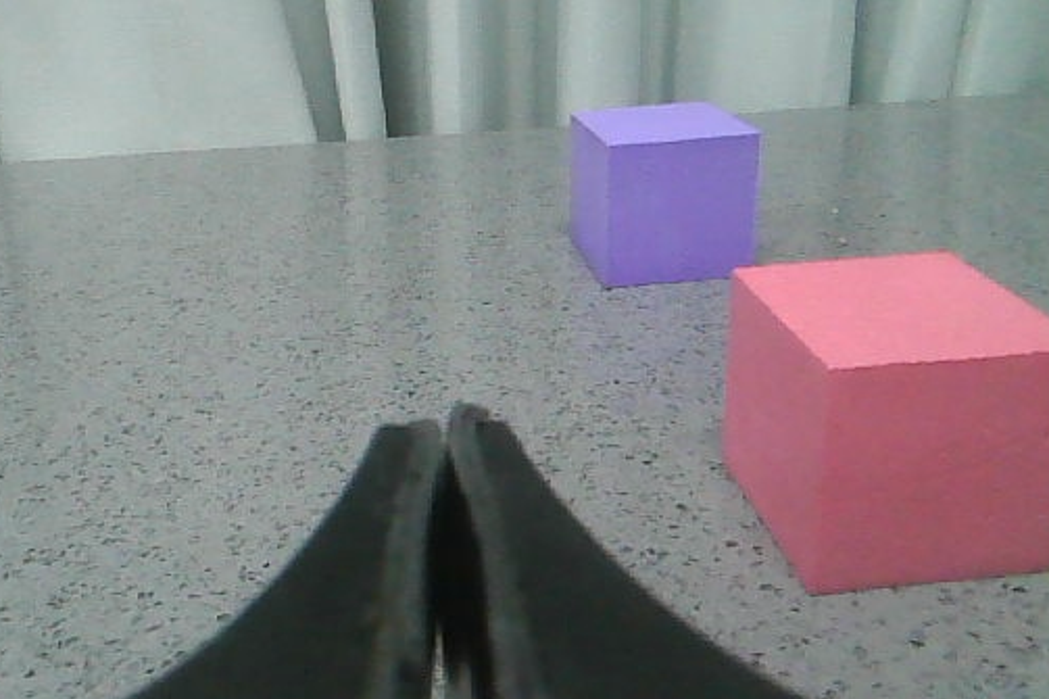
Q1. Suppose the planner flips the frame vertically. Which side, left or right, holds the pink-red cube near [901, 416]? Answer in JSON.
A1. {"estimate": "right"}

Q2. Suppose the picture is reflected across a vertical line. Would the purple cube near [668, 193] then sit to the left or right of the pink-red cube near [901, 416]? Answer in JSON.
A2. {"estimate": "right"}

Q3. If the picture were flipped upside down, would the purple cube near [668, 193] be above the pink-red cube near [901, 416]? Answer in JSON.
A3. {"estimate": "no"}

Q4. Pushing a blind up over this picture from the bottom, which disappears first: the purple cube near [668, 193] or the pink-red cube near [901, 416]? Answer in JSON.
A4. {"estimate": "the pink-red cube"}

